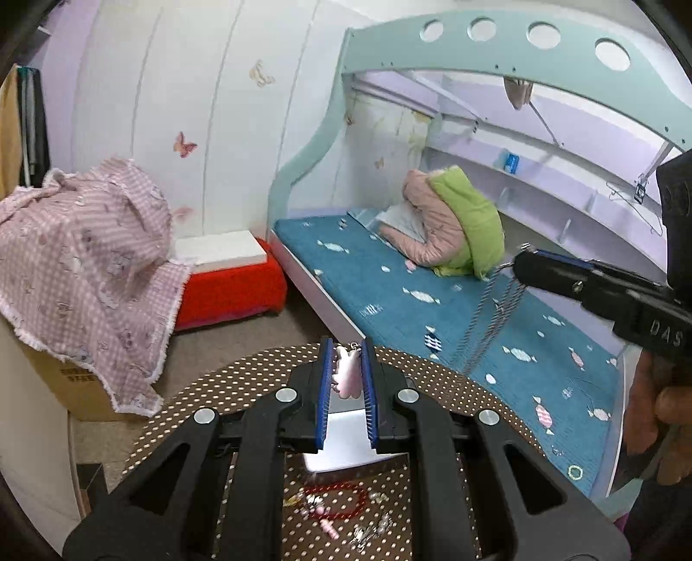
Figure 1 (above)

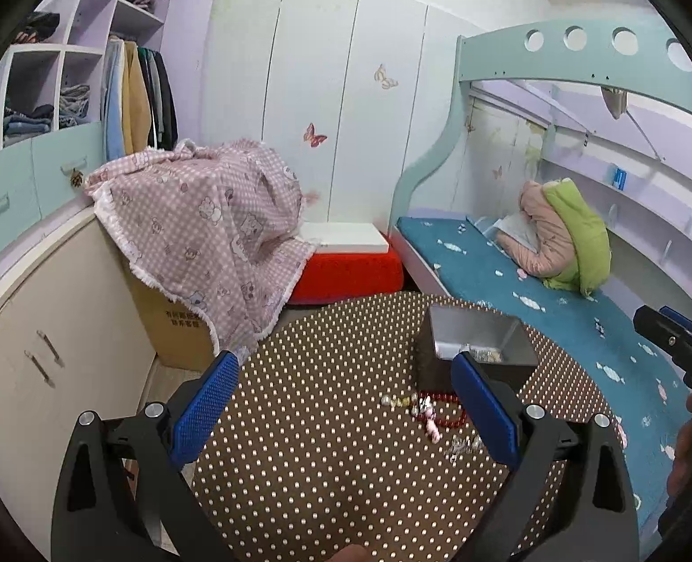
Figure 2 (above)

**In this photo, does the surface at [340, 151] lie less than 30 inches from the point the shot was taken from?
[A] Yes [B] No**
B

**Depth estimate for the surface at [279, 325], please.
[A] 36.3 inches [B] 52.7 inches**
B

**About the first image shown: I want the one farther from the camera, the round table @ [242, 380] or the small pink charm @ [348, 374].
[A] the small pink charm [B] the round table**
B

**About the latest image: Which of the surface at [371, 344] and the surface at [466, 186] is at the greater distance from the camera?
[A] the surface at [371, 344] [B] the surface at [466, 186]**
B

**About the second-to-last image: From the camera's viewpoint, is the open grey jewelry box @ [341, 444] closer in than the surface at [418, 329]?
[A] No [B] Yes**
B

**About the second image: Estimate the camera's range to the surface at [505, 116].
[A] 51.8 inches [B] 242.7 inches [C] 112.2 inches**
A

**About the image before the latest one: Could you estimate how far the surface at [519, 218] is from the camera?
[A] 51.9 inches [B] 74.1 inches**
A

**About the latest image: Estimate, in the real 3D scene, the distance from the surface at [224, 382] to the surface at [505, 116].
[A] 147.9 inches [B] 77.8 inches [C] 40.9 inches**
B

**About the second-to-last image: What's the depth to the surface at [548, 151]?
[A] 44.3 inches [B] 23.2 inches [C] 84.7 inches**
A

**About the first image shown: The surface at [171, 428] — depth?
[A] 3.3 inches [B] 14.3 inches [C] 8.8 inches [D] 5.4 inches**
C

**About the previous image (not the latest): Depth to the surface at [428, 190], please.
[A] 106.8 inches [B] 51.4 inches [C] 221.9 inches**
B

